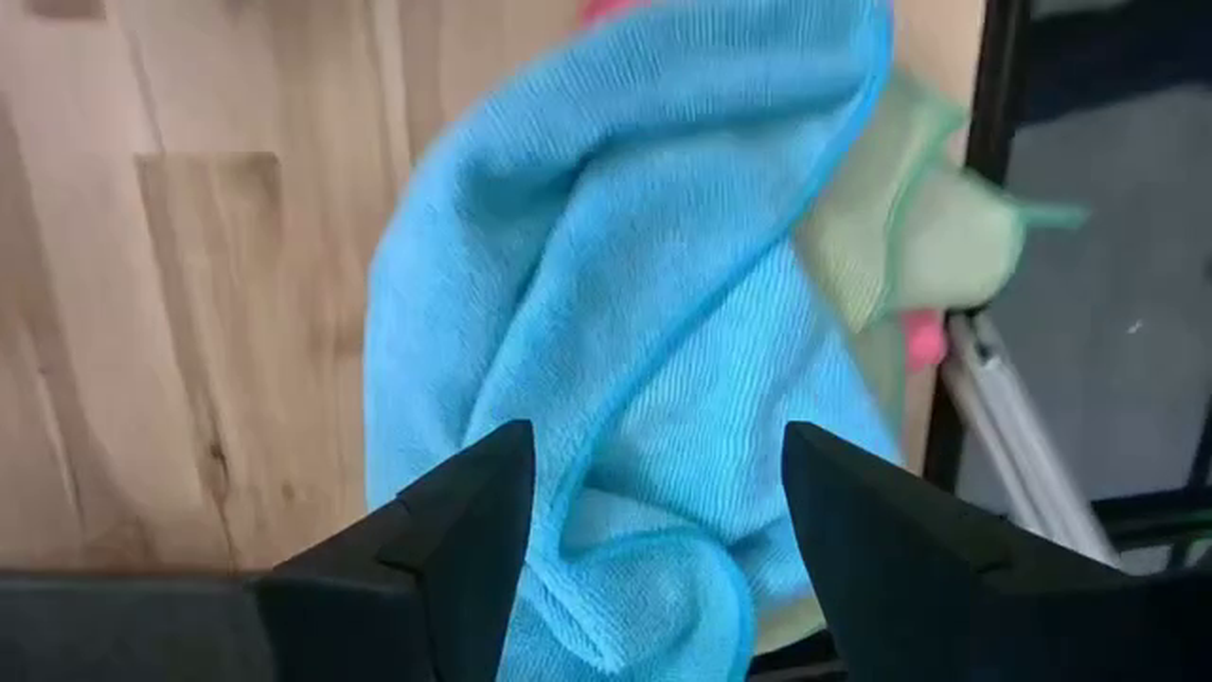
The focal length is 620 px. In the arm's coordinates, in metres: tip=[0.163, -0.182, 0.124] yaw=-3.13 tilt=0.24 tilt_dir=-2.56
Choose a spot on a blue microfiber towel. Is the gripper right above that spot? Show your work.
Blue microfiber towel: at (599, 309)
Where the gripper would land: (600, 364)
Offset right in the image ≈ 0.000 m
Offset up in the image ≈ 0.015 m
Image right, in the arm's axes = (cos(yaw), sin(yaw)) = (cos(-3.13), sin(-3.13)) = (-1.000, -0.012)
Image up, in the arm's axes = (-sin(yaw), cos(yaw)) = (0.012, -1.000)
Move = offset right × image right + offset up × image up = 0.000 × (-1.000, -0.012) + 0.015 × (0.012, -1.000) = (0.000, -0.015) m
Goal = tip + move = (0.163, -0.182) + (0.000, -0.015) = (0.163, -0.197) m
Distance to move = √(0.000² + (-0.015)²) = 0.015 m
Lined up (within 0.02 m)? 0.015 < 0.02, so yes
